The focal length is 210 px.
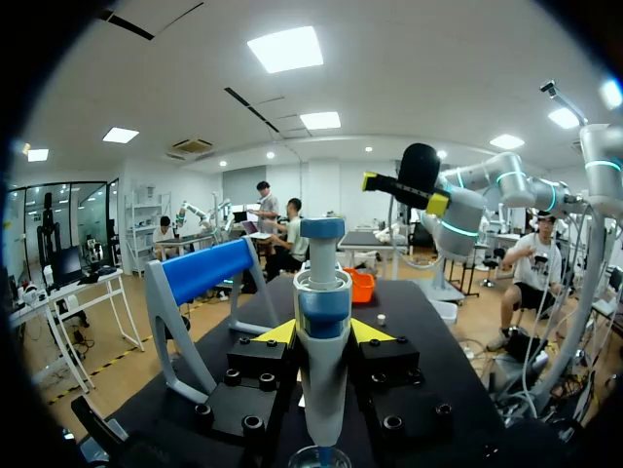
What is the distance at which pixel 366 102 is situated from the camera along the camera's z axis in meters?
2.39

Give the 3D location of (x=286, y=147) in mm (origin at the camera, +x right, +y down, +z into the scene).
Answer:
(-781, -2134, 4185)

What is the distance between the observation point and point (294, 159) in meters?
5.22

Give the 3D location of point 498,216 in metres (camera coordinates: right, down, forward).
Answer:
(4.933, -0.762, 4.170)

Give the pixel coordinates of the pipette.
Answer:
(321, 331)

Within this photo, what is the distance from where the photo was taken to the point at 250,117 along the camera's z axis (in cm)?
265.4

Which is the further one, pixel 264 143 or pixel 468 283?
pixel 264 143

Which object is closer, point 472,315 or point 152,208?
point 472,315

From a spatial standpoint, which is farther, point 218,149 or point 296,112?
point 218,149

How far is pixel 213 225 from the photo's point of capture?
2812 mm

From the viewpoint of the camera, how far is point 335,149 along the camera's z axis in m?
4.47

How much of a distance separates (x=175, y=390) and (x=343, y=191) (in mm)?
5510

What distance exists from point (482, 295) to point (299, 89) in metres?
3.69

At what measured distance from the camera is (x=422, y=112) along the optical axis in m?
2.43

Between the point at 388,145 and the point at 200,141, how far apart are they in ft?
12.93

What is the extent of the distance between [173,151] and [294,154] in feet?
9.57

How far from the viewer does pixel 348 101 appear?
7.801ft

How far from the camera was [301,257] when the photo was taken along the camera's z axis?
2.70m
